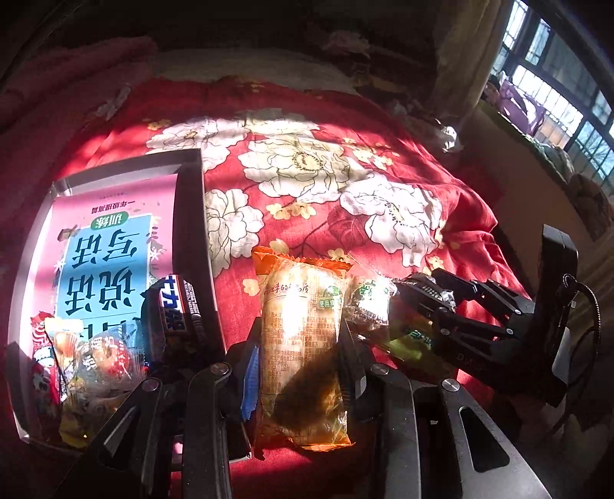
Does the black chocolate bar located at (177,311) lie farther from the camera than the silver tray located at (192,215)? No
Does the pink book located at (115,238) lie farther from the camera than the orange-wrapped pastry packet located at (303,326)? Yes
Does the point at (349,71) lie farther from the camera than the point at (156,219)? Yes
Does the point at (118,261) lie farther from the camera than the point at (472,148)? No
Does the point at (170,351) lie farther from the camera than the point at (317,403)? Yes
